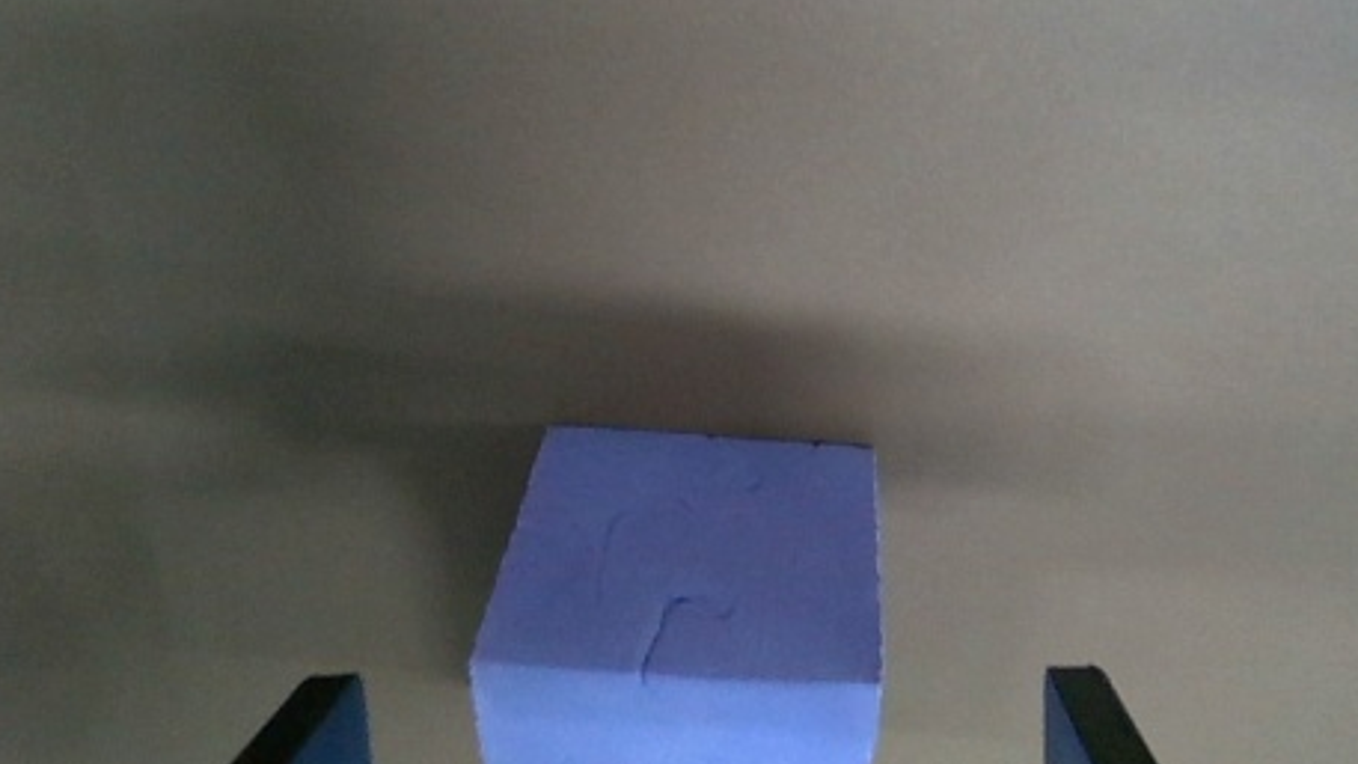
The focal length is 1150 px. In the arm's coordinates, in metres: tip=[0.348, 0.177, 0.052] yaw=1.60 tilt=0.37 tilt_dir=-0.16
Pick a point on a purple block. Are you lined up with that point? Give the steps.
Purple block: at (684, 706)
Where the gripper would land: (720, 613)
Error right in the image ≈ -0.004 m
Error up in the image ≈ -0.007 m
Image right, in the arm's axes = (cos(yaw), sin(yaw)) = (cos(1.60), sin(1.60)) = (-0.029, 1.000)
Image up, in the arm's axes = (-sin(yaw), cos(yaw)) = (-1.000, -0.029)
Move = error right × image right + error up × image up = -0.004 × (-0.029, 1.000) + (-0.007) × (-1.000, -0.029) = (0.007, -0.004) m
Target = tip + move = (0.348, 0.177) + (0.007, -0.004) = (0.355, 0.173) m
Distance to move = √(0.007² + (-0.004)²) = 0.008 m
Lined up (within 0.02 m)? 0.008 < 0.02, so yes
